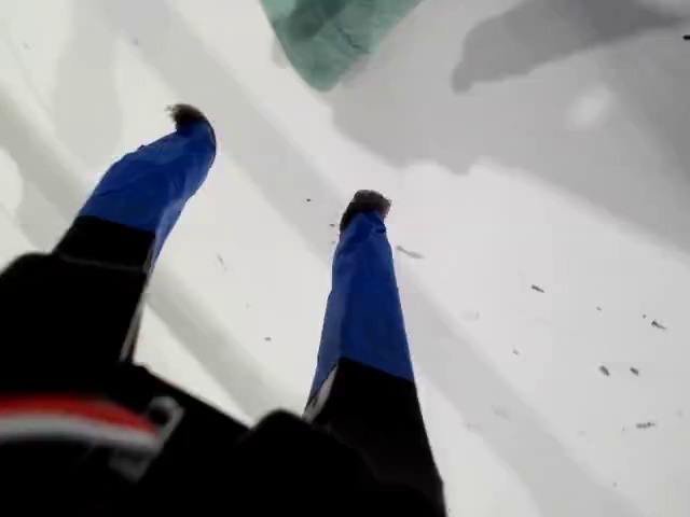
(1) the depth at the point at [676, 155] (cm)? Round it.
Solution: Close to 14 centimetres.
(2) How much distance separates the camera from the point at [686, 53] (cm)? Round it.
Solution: Close to 12 centimetres.
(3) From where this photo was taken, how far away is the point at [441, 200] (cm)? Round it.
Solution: Looks like 19 centimetres.
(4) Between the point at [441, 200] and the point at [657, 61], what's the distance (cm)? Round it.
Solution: They're about 8 centimetres apart.
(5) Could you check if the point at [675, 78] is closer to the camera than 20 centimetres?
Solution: Yes
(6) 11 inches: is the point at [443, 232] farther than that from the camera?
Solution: No
